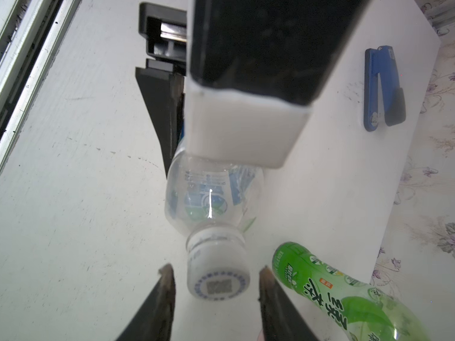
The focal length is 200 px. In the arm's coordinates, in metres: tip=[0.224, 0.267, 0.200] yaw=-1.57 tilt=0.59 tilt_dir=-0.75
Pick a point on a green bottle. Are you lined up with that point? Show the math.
Green bottle: at (374, 319)
Going straight down, the gripper lands at: (215, 280)
Error right in the picture ≈ 0.205 m
Error up in the picture ≈ -0.107 m
Picture right, in the arm's axes = (cos(yaw), sin(yaw)) = (cos(-1.57), sin(-1.57)) = (0.001, -1.000)
Picture up, in the arm's axes = (-sin(yaw), cos(yaw)) = (1.000, 0.001)
Move = error right × picture right + error up × picture up = 0.205 × (0.001, -1.000) + (-0.107) × (1.000, 0.001) = (-0.107, -0.205) m
Goal = tip + move = (0.224, 0.267) + (-0.107, -0.205) = (0.117, 0.062) m
Length of the move = √((-0.107)² + (-0.205)²) = 0.231 m
Lined up (within 0.02 m)? 0.231 ≥ 0.02, so no
